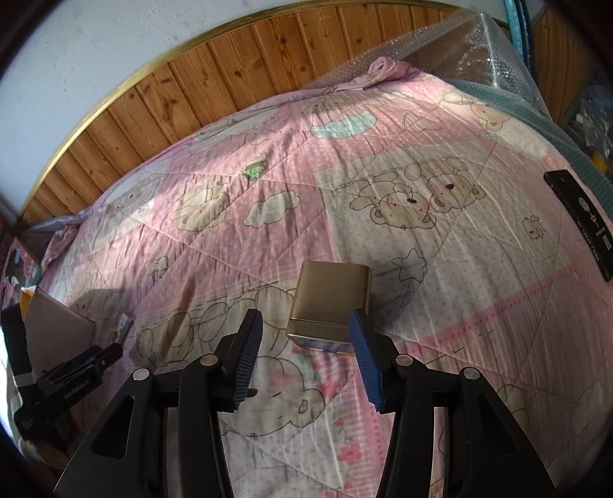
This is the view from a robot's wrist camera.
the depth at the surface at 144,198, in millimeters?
395 mm

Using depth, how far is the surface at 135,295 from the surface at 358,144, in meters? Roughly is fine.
0.36 m

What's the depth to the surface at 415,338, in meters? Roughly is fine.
0.15 m

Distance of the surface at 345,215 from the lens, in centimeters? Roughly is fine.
23 cm

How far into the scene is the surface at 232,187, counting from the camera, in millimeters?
301 mm

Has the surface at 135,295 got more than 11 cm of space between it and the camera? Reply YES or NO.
YES

